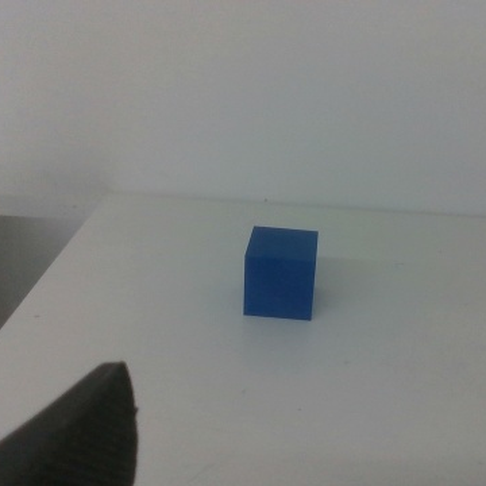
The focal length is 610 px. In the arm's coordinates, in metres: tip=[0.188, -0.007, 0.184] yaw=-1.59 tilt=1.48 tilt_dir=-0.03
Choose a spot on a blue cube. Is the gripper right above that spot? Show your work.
Blue cube: at (281, 272)
Where the gripper would land: below the image
Gap right in the image ≈ -0.010 m
Gap up in the image ≈ 0.293 m
Image right, in the arm's axes = (cos(yaw), sin(yaw)) = (cos(-1.59), sin(-1.59)) = (-0.019, -1.000)
Image up, in the arm's axes = (-sin(yaw), cos(yaw)) = (1.000, -0.019)
Move = gap right · image right + gap up · image up = -0.010 · (-0.019, -1.000) + 0.293 · (1.000, -0.019) = (0.293, 0.004) m
Target = tip + move = (0.188, -0.007) + (0.293, 0.004) = (0.481, -0.003) m
Distance to move = √(0.293² + 0.004²) = 0.293 m
Lined up (within 0.02 m)? 0.293 ≥ 0.02, so no
